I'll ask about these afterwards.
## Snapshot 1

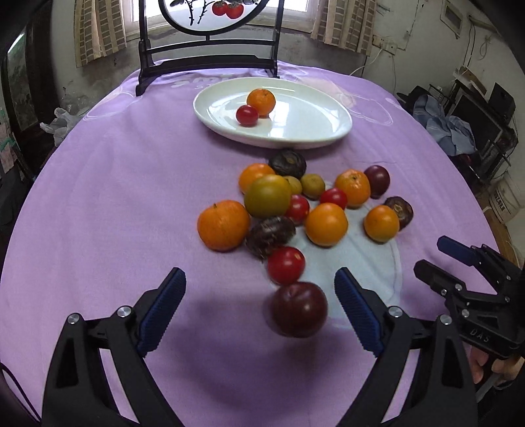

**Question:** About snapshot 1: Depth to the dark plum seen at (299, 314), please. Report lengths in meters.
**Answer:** 0.114 m

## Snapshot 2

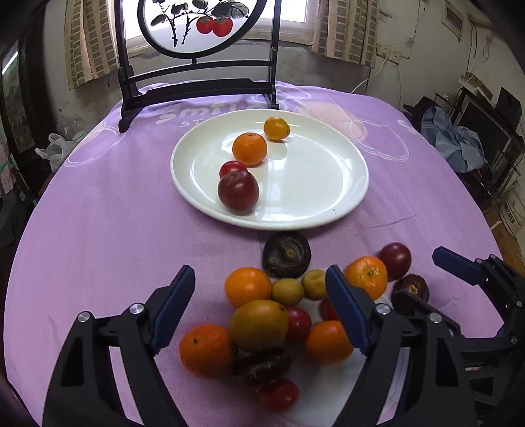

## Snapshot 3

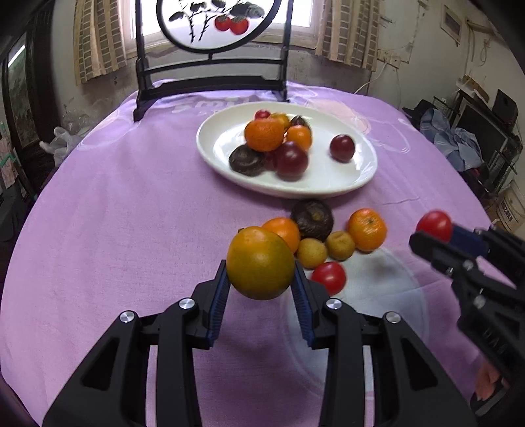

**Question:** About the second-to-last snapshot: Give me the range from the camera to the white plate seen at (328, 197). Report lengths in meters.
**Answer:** 0.232 m

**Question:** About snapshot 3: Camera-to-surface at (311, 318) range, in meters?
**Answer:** 0.073 m

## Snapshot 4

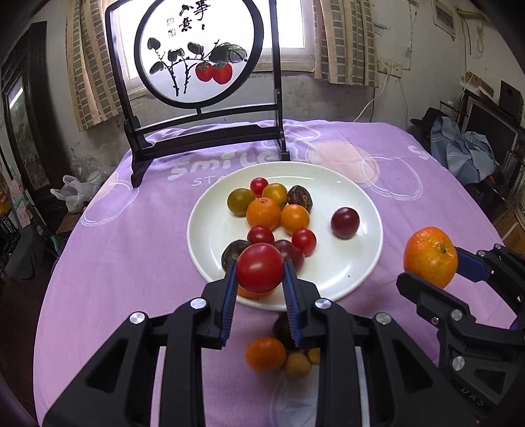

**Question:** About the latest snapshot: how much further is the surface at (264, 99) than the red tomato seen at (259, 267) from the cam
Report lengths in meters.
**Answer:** 0.810 m

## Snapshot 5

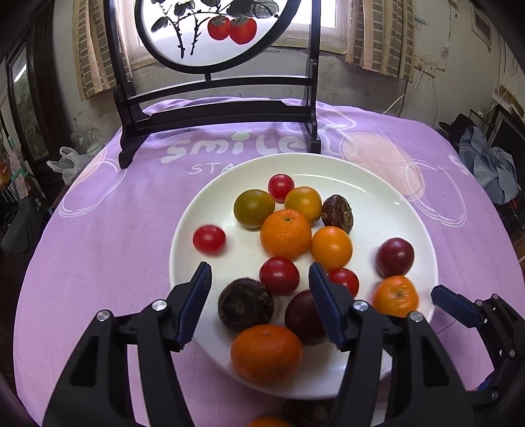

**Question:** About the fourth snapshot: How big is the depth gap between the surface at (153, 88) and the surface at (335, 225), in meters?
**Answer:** 0.102 m

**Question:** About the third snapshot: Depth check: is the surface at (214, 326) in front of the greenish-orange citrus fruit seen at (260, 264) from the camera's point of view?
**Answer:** Yes

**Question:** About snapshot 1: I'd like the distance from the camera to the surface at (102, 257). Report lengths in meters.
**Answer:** 0.150 m

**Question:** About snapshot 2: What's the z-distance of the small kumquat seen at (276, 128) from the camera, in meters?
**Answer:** 0.282 m

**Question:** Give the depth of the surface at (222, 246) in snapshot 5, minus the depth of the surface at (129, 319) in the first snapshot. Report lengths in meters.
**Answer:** 0.116 m

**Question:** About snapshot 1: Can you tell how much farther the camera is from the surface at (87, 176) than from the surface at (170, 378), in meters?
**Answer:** 0.096 m

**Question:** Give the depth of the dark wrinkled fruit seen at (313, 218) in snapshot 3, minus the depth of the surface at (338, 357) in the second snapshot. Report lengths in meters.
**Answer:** 0.071 m

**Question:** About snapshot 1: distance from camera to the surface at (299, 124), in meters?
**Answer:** 0.292 m

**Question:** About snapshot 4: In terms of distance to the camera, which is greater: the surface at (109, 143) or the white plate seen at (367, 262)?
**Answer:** The surface at (109, 143)

